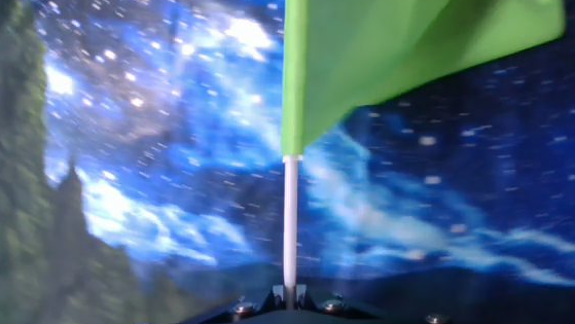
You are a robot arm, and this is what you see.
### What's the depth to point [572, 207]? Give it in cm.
Approximately 43.3 centimetres.

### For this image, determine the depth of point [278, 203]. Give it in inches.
Approximately 18.7 inches.

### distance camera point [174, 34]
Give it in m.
Approximately 0.477 metres.

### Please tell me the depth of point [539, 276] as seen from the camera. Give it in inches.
Approximately 17.4 inches.

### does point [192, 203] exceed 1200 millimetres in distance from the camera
No.

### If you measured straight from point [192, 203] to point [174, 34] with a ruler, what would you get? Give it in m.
Approximately 0.173 metres.

